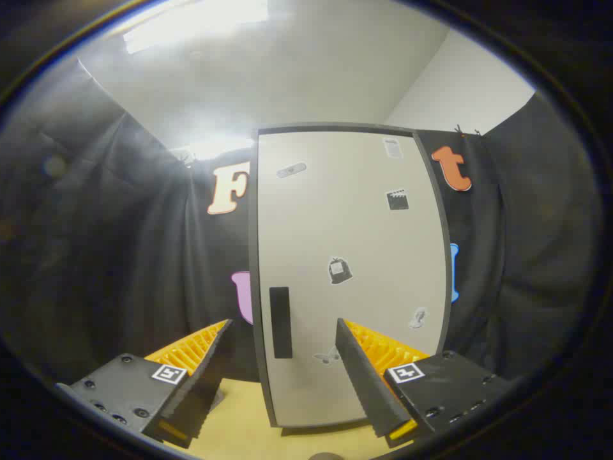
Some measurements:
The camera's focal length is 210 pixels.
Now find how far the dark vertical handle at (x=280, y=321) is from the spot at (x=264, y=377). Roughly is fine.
Roughly 14 centimetres.
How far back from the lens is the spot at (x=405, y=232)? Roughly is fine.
About 34 centimetres.
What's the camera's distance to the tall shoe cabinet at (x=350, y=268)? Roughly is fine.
It's roughly 32 centimetres from the lens.
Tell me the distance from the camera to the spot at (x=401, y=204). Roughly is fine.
It's about 35 centimetres away.
